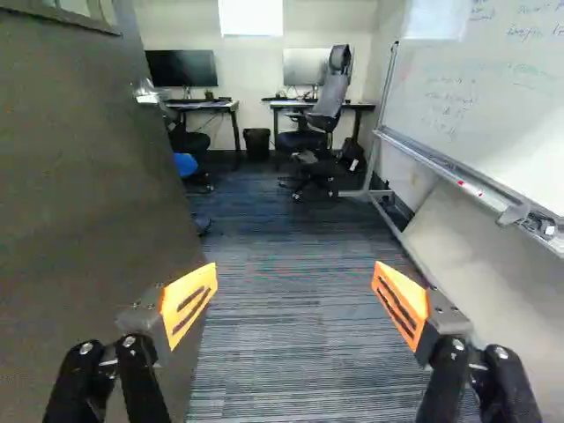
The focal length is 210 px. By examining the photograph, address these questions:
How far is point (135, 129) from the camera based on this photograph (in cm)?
61.1

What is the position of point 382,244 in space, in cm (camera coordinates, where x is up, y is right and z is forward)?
(-18.4, 69.5, 157.9)

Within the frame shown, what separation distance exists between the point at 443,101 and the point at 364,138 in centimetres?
184.5

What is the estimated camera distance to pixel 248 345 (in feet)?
3.30

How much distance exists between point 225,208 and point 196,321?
1198mm

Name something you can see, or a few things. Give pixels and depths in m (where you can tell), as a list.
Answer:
- whiteboard [485, 97]: 0.821 m
- door [79, 203]: 0.403 m
- office chair [326, 110]

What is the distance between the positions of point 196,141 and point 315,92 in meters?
1.76

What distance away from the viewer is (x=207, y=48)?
99.10 inches

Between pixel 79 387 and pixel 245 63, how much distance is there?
3.28 meters

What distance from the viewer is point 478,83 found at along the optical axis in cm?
84.5

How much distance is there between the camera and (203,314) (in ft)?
3.56

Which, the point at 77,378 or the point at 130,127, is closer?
the point at 77,378

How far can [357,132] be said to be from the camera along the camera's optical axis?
9.665ft

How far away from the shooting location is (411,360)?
948mm

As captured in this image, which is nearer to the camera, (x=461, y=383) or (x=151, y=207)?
(x=461, y=383)

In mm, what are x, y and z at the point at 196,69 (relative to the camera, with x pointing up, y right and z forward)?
(1788, -1108, 2470)

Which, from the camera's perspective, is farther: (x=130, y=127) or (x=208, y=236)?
(x=208, y=236)

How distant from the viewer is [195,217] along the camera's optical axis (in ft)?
5.73
